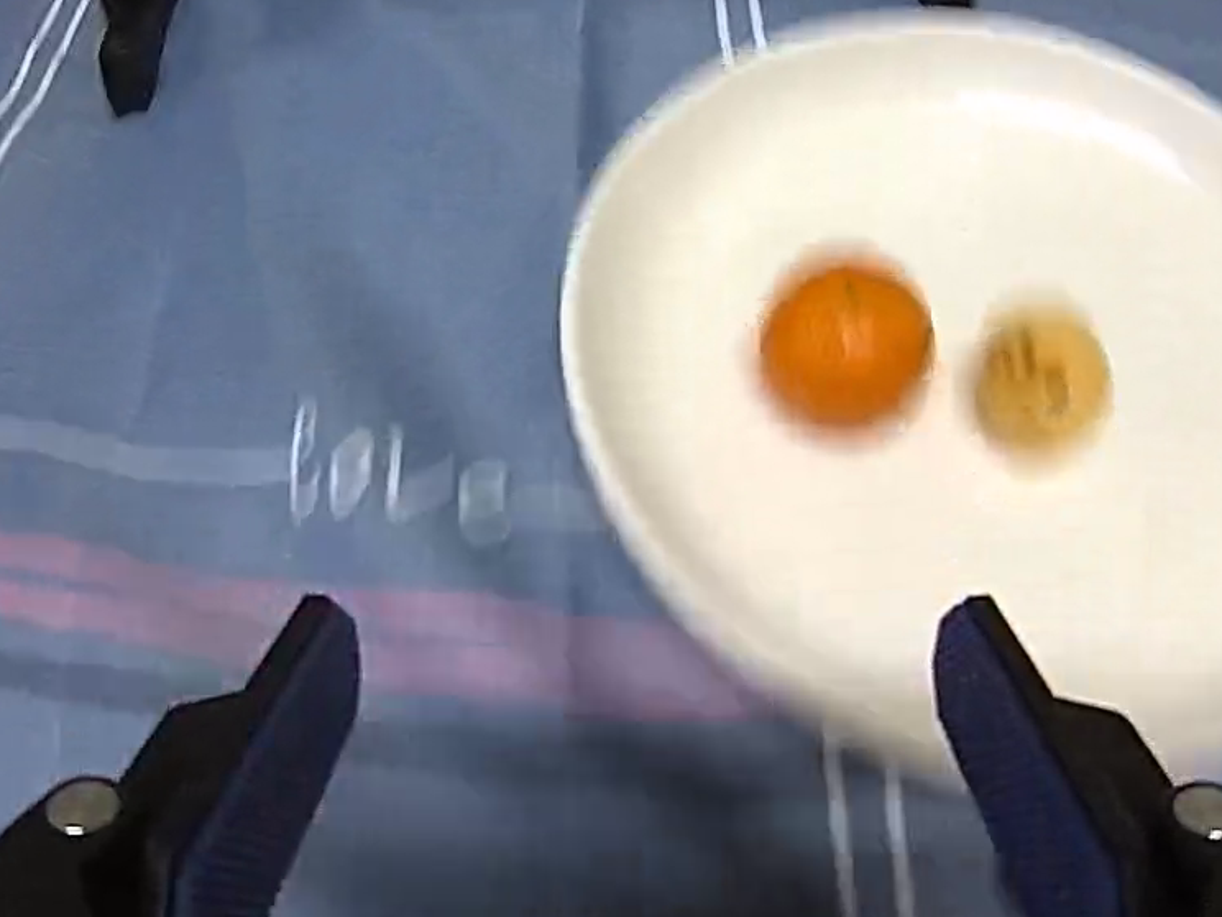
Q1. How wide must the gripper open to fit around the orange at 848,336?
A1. 43 millimeters

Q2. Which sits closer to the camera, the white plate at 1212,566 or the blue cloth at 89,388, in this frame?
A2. the white plate

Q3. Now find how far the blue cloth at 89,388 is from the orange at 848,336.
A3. 221 millimeters

